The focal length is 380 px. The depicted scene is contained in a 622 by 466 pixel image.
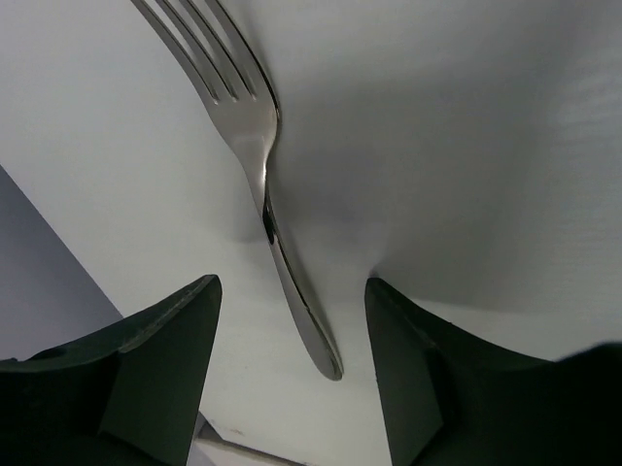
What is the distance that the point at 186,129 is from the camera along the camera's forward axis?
0.437ft

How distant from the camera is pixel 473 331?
0.143 meters

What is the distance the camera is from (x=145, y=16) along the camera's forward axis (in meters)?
0.110

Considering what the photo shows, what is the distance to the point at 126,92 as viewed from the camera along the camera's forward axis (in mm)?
132

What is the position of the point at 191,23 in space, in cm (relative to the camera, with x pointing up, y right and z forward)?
(6.1, -3.2, 10.7)

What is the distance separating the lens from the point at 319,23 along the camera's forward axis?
0.096m

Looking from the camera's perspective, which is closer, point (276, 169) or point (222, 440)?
point (276, 169)

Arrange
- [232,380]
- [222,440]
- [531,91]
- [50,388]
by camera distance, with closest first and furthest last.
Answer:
[50,388]
[531,91]
[232,380]
[222,440]

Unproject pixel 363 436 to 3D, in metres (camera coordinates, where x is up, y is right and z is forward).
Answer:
(-0.123, 0.036, 0.235)

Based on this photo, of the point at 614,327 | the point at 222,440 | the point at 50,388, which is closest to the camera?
the point at 50,388

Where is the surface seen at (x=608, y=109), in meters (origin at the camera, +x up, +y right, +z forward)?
(0.029, 0.068, 0.084)

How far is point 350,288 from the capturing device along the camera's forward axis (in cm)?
15.4

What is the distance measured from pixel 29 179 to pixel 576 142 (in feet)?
0.751

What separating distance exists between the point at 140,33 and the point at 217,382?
0.224 metres

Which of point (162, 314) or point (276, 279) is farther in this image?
point (276, 279)

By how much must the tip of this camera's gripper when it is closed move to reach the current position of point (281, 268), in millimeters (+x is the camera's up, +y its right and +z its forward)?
(5, -5, 7)

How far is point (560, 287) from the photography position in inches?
4.63

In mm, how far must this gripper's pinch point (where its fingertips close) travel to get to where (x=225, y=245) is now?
37

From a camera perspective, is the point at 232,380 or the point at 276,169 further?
the point at 232,380

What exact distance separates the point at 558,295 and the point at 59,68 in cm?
18.9

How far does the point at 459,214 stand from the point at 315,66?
0.060 metres

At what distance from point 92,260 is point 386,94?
19.6 centimetres

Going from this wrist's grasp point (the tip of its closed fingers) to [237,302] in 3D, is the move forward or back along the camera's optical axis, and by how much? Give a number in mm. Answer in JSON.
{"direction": "forward", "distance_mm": 42}

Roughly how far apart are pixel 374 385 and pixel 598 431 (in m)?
0.167

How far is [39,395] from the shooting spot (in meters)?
0.051

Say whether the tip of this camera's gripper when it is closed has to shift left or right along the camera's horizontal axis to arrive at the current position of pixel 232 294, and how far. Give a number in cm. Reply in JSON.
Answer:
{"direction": "left", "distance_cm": 3.1}

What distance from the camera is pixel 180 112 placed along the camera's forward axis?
5.08 inches
